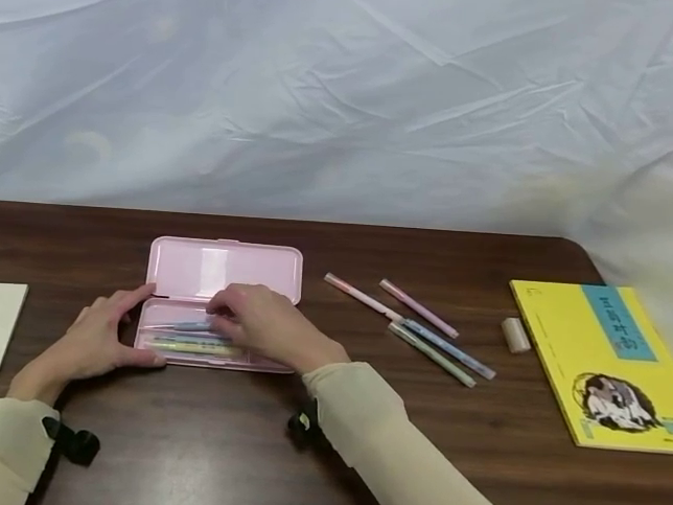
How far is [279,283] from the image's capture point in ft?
2.049

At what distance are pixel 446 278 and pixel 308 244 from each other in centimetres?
19.9

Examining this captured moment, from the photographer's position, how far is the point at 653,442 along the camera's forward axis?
0.647 metres

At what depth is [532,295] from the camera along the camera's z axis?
0.756m

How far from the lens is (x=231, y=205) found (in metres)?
0.691

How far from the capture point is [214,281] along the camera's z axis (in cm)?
61.1

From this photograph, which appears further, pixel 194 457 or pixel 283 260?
pixel 283 260

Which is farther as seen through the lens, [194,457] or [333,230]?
[333,230]

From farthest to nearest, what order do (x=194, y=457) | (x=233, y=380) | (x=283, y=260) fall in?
1. (x=283, y=260)
2. (x=233, y=380)
3. (x=194, y=457)

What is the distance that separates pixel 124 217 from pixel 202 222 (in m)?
0.123

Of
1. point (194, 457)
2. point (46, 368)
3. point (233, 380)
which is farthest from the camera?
point (233, 380)

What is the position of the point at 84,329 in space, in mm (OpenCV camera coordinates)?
(-274, 97, 491)

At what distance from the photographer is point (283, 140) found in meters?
0.583

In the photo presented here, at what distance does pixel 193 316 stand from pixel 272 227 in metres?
0.225

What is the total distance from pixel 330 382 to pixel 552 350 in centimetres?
35.0

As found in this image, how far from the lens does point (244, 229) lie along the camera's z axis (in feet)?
2.418

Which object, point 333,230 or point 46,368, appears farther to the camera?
point 333,230

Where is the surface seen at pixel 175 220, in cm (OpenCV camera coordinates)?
(-24.8, -5.5, 72.3)

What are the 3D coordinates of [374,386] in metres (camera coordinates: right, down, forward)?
(0.032, 0.135, 0.472)

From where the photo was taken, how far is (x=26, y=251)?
60.5 cm

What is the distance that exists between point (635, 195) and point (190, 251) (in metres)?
0.607

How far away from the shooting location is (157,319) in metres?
0.580

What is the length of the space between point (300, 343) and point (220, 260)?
177 mm
